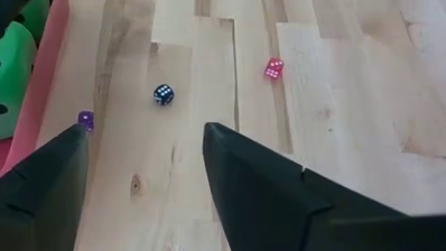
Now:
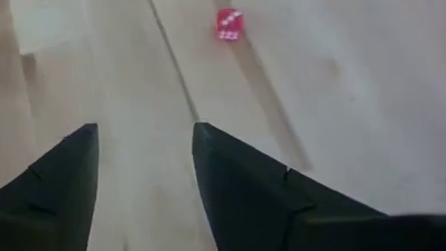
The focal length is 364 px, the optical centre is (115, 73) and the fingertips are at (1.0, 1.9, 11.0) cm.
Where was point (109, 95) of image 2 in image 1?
[193, 79]
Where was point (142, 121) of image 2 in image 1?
[207, 98]
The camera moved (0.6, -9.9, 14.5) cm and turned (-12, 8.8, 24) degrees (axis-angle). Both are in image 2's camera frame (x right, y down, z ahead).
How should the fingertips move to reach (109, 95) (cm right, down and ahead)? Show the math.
Same point in image 1: (193, 79)
Lens distortion: small
Without the rotation = (193, 79) rotated by (12, -8.8, -24) degrees = (118, -17)
Disparity in y = -17 − 95 = -112 px
Pixels from centre = -17 − 73 = -90 px
Depth = (focal length × move down − pixels from centre × move ahead) / disparity = (364 × (-9.9) − (-90) × 14.5) / (-112) = (-3603.6 − (-1305)) / (-112) = -2298.6 / (-112) = 20.5 cm
Right of the camera = (x − centre x) × depth / focal length = (109 − 115) × 20.5 / 364 = -0.3 cm
Down from the camera = (y − centre y) × depth / focal length = (95 − 73) × 20.5 / 364 = 1.2 cm
From the fingertips = (right, down, depth) − fingertips = (-0.3, 1.2, 20.5) − (1.0, 1.9, 11.0) = (-1.3, -0.7, 9.5) cm
Between the fingers? no
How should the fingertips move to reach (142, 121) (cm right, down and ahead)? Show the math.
Same point in image 1: (207, 98)
Lens distortion: small
Without the rotation = (207, 98) rotated by (12, -8.8, -24) degrees = (138, -4)
Disparity in y = -4 − 121 = -125 px
Pixels from centre = -4 − 73 = -77 px
Depth = (focal length × move down − pixels from centre × move ahead) / disparity = (364 × (-9.9) − (-77) × 14.5) / (-125) = (-3603.6 − (-1116.5)) / (-125) = -2487.1 / (-125) = 19.9 cm
Right of the camera = (x − centre x) × depth / focal length = (142 − 115) × 19.9 / 364 = 1.5 cm
Down from the camera = (y − centre y) × depth / focal length = (121 − 73) × 19.9 / 364 = 2.6 cm
From the fingertips = (right, down, depth) − fingertips = (1.5, 2.6, 19.9) − (1.0, 1.9, 11.0) = (0.5, 0.7, 8.9) cm
Between the fingers? no
